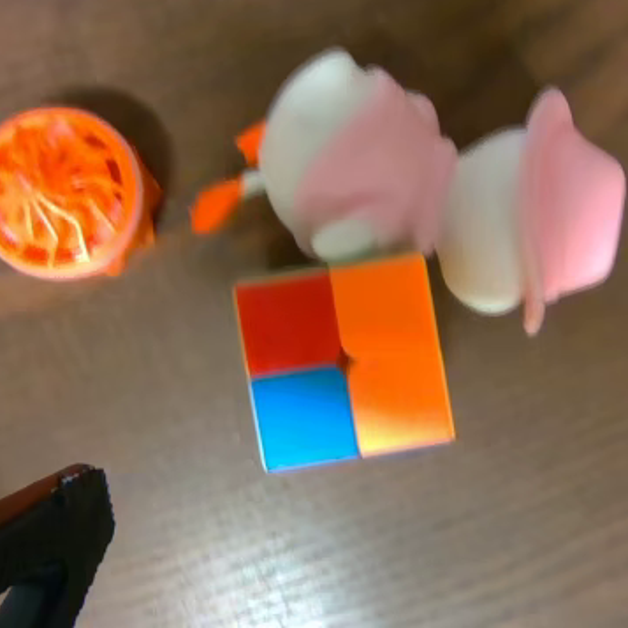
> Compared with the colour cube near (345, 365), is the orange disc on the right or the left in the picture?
left
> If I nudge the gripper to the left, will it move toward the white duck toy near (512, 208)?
No.
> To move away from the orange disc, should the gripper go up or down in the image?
down
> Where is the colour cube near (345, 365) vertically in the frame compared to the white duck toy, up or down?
down
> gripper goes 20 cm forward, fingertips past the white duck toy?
Yes.
